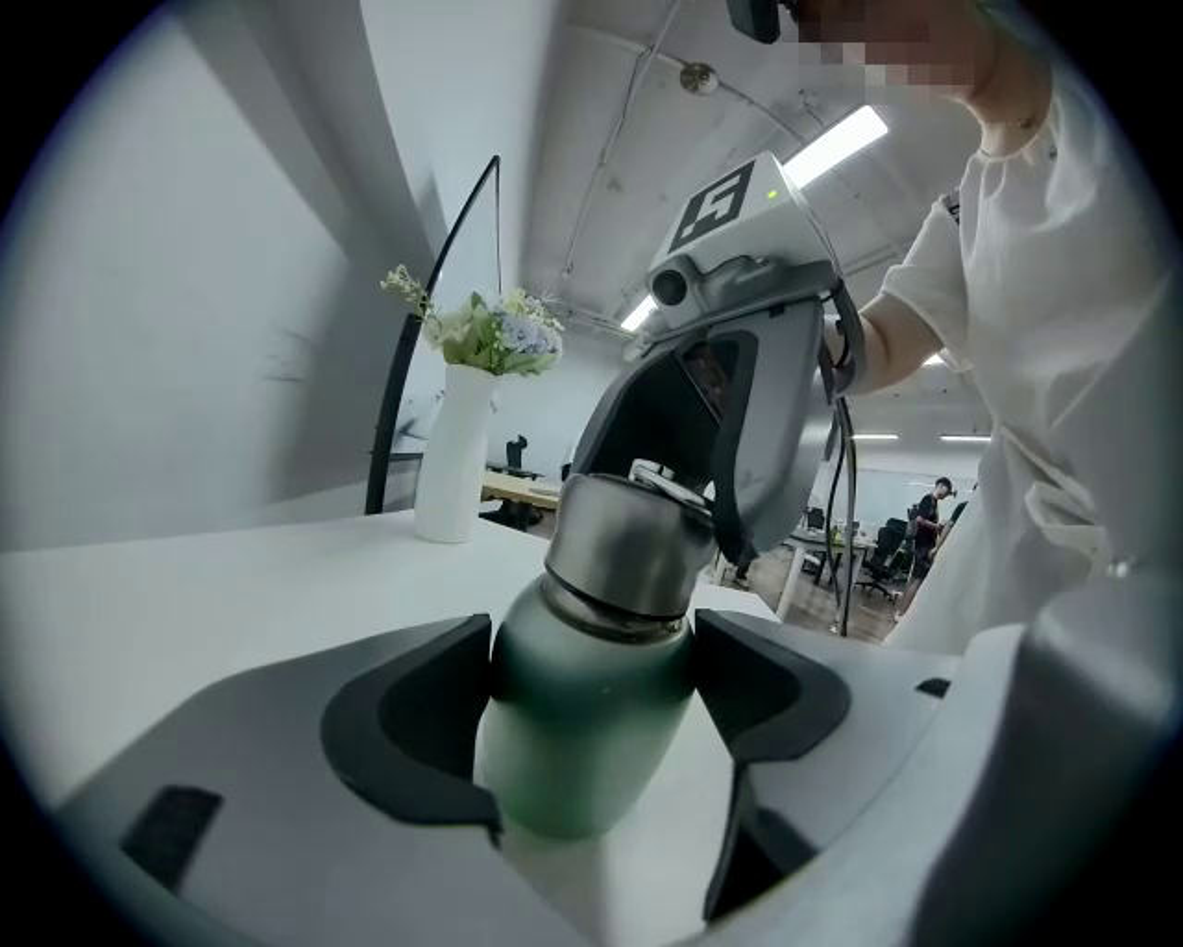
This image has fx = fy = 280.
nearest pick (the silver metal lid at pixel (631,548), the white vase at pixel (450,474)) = silver metal lid
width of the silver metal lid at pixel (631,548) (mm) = 53
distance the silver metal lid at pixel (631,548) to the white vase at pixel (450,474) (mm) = 329
